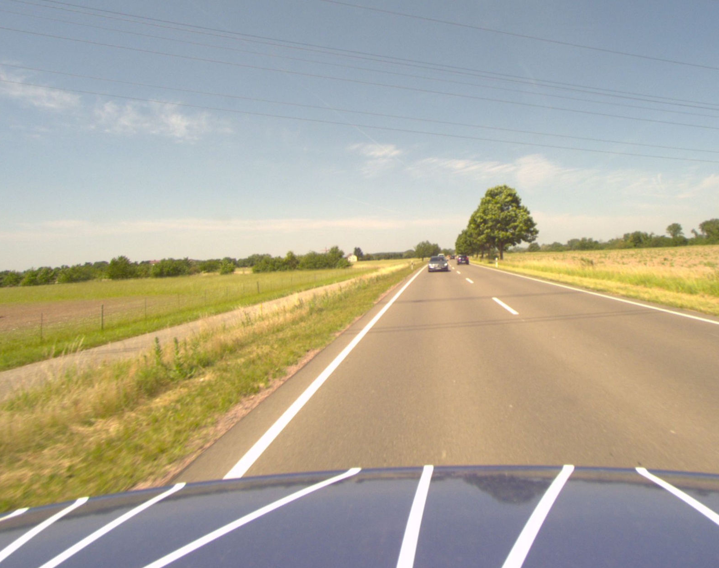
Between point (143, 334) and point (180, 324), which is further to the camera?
point (180, 324)

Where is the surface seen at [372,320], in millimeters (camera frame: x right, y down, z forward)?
(450, 940, 10997)

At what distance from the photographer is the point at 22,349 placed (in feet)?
52.5

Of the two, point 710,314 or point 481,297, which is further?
point 481,297

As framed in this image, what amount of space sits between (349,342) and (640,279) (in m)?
13.1

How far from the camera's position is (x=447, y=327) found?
9370 mm

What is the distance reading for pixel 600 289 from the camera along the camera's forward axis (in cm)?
1527

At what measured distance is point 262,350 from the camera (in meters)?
8.56

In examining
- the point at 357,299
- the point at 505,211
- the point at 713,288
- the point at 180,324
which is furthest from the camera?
the point at 505,211

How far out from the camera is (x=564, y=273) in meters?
23.9

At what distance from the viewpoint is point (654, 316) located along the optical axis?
29.9 feet

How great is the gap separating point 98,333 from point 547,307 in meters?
17.4

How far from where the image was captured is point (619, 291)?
46.4 feet

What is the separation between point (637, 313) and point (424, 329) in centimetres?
563

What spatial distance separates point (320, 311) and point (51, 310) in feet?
92.7

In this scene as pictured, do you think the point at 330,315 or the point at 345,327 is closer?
the point at 345,327

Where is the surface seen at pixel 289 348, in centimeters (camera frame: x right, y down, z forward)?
(-127, 124, 859)

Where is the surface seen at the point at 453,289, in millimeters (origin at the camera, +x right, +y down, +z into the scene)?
(4541, 240, 19011)

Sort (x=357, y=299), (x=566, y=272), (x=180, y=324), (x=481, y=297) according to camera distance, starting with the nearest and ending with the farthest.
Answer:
(x=481, y=297) → (x=357, y=299) → (x=180, y=324) → (x=566, y=272)

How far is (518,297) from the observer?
567 inches

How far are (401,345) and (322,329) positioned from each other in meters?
3.14

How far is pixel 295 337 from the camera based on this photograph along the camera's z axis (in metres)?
9.62

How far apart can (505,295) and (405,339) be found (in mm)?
8509
